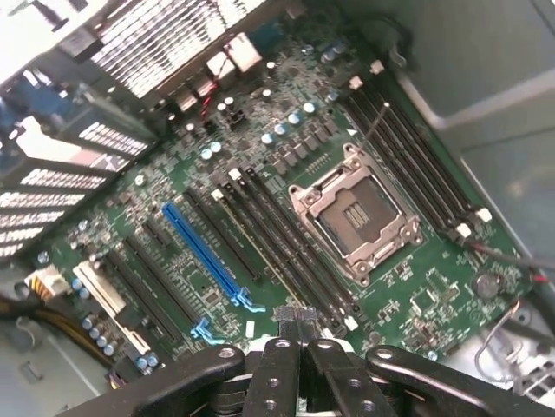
What distance is pixel (x=378, y=327) from the camera at? Give it in cm. Format: JSON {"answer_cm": 28.6}
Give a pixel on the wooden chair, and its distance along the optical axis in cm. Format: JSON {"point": null, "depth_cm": null}
Are the camera and the empty processor socket more than 55 centimeters apart? Format: JSON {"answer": false}
For pixel (x=542, y=184) and pixel (x=368, y=300), whose distance to the camera is larger? Format: JSON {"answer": "pixel (x=368, y=300)"}
How far does the camera sit from the motherboard at (x=416, y=287)? Give it in cm. Format: JSON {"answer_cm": 28.6}
